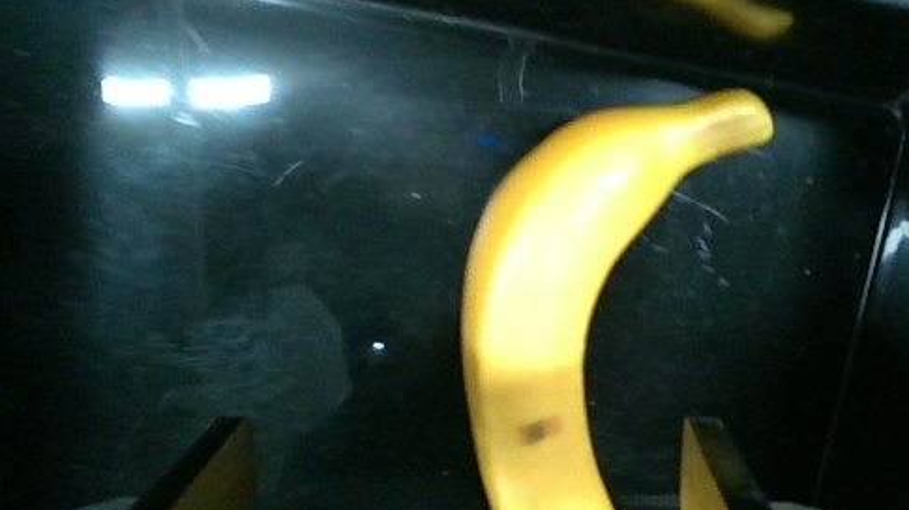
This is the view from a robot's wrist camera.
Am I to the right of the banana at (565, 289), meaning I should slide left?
No.
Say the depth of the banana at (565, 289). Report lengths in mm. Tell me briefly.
It's roughly 192 millimetres from the lens.
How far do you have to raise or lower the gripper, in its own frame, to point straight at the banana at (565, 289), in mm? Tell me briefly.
Roughly 32 millimetres up.
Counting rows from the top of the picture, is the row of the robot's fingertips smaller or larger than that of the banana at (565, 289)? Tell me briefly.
The row number is larger for the robot's fingertips.
